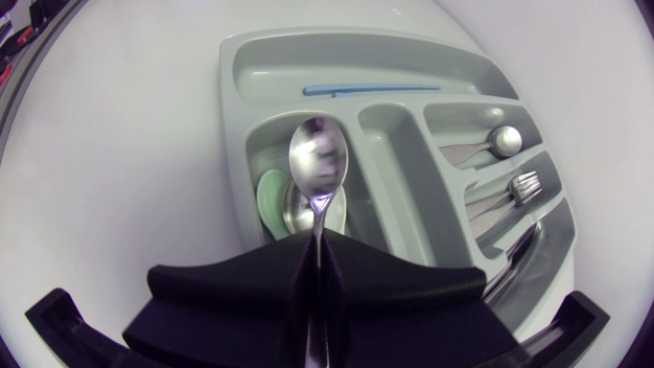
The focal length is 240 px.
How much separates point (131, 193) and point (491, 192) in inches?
12.12

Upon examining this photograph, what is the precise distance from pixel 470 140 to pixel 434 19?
357 millimetres

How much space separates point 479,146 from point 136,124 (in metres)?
0.331

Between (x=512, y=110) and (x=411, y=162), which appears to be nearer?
(x=411, y=162)

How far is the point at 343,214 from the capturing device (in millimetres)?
133

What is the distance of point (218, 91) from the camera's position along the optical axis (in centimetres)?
16.3

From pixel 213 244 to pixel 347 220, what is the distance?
81mm

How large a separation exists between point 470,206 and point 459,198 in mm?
76

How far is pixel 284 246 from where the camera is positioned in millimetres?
76

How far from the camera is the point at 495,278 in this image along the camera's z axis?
0.523 feet

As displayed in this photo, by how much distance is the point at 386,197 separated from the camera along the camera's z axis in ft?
0.400

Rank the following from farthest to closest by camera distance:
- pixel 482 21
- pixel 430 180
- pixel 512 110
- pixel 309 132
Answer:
pixel 482 21
pixel 512 110
pixel 430 180
pixel 309 132

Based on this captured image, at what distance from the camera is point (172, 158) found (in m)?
0.134

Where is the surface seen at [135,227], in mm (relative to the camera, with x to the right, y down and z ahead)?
(-118, 29, 110)

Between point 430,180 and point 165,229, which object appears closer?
point 165,229

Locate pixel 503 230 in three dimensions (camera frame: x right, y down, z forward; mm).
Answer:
(163, 45, 173)

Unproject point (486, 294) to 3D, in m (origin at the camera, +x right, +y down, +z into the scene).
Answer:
(0.140, 0.099, 0.158)

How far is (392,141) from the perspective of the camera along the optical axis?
0.165m

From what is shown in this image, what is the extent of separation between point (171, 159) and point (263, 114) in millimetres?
73

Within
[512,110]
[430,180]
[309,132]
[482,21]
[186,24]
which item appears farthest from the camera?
[482,21]

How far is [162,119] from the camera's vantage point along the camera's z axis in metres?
0.141

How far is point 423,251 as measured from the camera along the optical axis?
14.8 centimetres

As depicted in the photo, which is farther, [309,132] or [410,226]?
[410,226]
